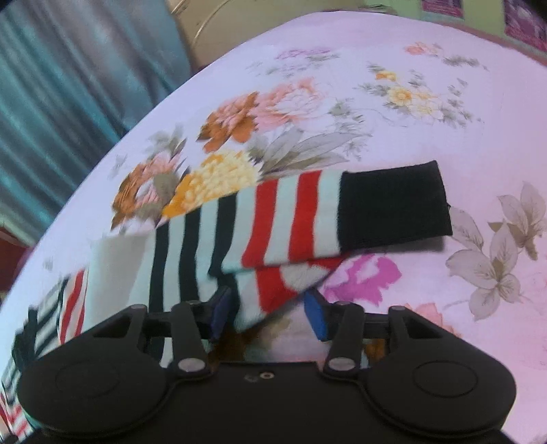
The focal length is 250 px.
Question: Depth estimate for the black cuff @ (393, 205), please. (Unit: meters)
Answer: It's about 0.155 m away.

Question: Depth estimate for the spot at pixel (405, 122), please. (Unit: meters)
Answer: It's about 0.198 m away.

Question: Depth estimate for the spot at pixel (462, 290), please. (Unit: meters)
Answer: It's about 0.118 m away.

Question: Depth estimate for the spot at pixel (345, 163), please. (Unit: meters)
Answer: It's about 0.201 m away.

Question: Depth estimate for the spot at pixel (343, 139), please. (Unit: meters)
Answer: It's about 0.216 m away.

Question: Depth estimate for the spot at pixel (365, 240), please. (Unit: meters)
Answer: It's about 0.151 m away.

